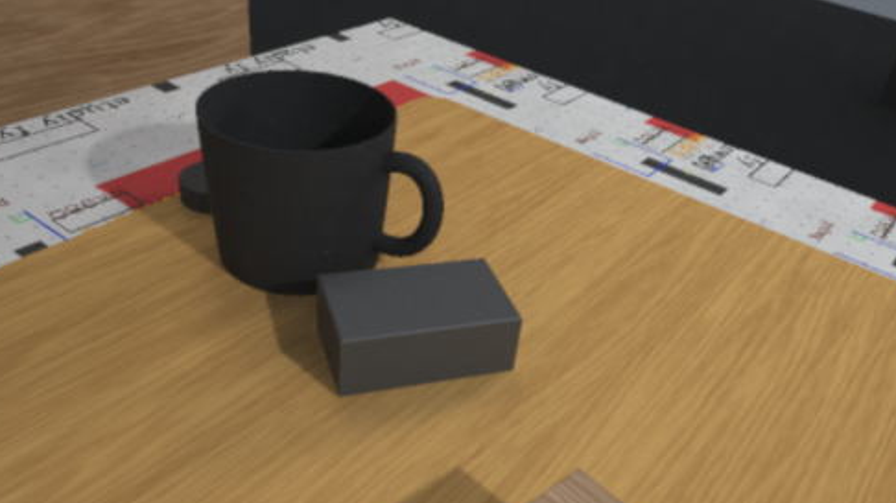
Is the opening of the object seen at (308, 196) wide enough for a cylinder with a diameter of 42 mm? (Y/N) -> Y
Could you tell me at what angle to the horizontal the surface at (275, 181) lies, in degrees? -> ~87°
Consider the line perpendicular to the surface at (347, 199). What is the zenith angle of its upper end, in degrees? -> ~87°
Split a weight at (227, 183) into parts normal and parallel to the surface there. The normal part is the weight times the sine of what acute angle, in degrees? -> ~4°
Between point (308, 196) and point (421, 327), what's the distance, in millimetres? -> ~77 mm
